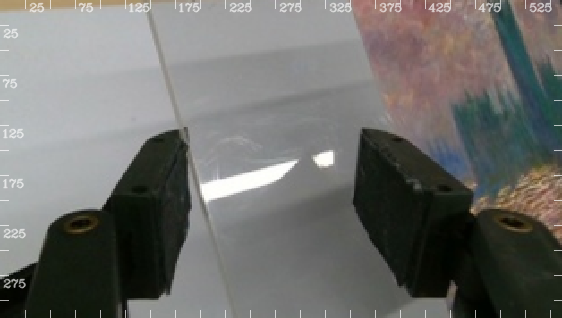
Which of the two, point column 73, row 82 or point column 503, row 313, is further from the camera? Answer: Point column 73, row 82.
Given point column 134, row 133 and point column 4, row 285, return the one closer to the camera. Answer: Point column 4, row 285.
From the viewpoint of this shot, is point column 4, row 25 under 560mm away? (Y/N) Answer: Y.
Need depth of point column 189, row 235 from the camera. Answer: Approximately 205mm.
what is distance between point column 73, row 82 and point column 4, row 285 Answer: Approximately 206mm.
